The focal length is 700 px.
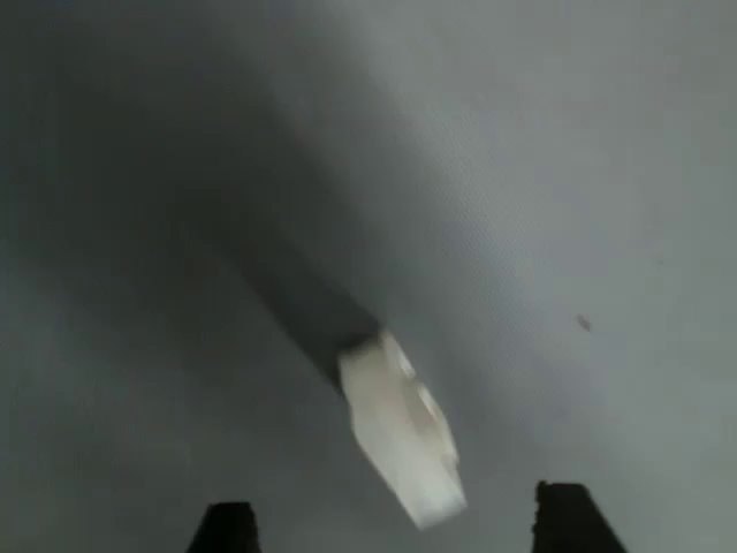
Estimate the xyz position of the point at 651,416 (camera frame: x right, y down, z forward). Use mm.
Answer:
(60, 30, 151)

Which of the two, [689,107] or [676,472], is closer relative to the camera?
[689,107]

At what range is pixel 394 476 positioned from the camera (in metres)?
0.125

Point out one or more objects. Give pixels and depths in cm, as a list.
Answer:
- terminal (403, 445): 12.4 cm

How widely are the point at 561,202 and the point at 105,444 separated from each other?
101mm

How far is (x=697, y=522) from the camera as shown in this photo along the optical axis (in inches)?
6.46

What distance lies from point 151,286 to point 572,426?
0.300ft

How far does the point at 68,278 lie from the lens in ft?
0.418

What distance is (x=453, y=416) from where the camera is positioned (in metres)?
0.147

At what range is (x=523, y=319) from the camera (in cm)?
13.9

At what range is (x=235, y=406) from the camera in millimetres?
141

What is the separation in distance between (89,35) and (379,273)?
6.3 centimetres

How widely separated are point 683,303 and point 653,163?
31 millimetres

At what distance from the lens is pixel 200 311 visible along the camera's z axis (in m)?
0.132

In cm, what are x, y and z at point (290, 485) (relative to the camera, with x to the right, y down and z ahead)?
(-1.7, 4.4, 15.0)

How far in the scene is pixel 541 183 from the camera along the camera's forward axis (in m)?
0.129

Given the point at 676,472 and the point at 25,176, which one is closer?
the point at 25,176

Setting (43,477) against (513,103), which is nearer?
(513,103)
